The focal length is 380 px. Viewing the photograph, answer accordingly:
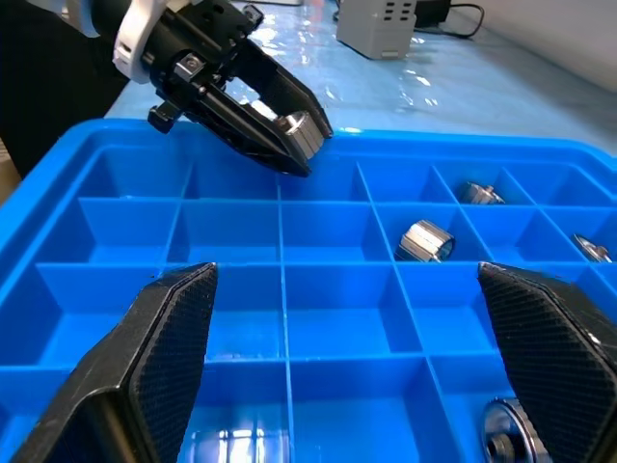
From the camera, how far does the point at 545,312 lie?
7.3 cm

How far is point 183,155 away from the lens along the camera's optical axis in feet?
0.749

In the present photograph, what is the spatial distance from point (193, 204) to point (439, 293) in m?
0.136

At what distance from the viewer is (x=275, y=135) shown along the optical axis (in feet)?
0.624

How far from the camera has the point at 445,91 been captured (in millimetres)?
499

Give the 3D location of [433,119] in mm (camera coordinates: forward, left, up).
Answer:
(423, -145, 128)

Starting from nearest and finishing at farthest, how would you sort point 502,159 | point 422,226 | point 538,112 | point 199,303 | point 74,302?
point 199,303
point 74,302
point 422,226
point 502,159
point 538,112

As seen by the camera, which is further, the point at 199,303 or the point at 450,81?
the point at 450,81

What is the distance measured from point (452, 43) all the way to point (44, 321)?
0.764 metres

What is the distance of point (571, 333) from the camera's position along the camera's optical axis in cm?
6.6

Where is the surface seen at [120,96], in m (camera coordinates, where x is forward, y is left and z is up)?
(0.375, 0.183, 0.136)

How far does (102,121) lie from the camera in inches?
8.64

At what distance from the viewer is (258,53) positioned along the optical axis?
0.712 feet

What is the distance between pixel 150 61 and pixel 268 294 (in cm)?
12.5

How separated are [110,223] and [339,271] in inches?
4.81

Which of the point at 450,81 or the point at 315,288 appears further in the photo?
the point at 450,81

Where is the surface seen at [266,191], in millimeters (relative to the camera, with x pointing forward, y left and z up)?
(244, 24, 26)

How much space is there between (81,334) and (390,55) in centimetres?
57.7

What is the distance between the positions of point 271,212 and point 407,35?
50.2 cm

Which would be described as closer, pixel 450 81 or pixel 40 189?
pixel 40 189

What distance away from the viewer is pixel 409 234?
0.670 ft

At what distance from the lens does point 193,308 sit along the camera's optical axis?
0.082 m

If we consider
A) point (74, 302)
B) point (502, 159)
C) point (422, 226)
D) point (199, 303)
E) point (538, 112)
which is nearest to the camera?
point (199, 303)
